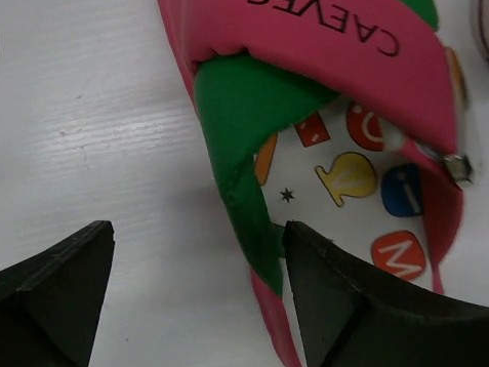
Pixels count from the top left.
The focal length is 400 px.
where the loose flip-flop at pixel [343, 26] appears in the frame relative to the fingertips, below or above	above
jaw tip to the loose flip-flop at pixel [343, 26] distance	3 inches
